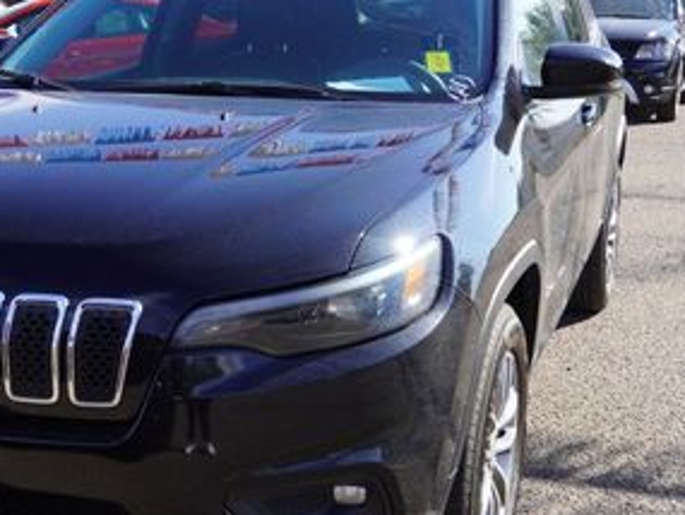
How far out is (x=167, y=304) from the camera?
7.35 ft

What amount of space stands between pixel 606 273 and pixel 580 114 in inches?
65.6

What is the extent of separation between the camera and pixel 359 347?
7.65ft

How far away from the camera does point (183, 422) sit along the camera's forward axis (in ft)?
7.33

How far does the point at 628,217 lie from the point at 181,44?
5133mm

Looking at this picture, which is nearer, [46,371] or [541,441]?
[46,371]

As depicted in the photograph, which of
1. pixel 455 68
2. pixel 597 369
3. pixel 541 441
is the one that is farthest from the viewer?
pixel 597 369

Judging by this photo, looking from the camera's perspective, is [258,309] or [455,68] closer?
[258,309]

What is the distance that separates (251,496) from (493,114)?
145cm

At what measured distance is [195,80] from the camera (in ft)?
11.9

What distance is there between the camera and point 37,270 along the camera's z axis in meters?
2.29

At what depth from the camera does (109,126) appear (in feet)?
10.3

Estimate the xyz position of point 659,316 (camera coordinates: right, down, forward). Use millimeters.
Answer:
(1567, 298, 5822)

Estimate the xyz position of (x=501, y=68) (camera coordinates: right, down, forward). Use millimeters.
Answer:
(464, -553, 3493)

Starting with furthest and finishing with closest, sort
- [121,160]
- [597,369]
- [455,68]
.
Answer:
[597,369] > [455,68] > [121,160]

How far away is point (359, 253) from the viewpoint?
7.77 feet

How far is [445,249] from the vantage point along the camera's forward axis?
102 inches

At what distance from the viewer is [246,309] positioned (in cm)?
226

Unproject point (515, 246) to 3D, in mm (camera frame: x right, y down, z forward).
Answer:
(452, -26, 3075)

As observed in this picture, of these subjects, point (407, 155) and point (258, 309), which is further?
point (407, 155)

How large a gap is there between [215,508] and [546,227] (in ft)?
5.50

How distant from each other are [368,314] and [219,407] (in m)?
0.36

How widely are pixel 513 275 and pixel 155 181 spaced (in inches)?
38.8
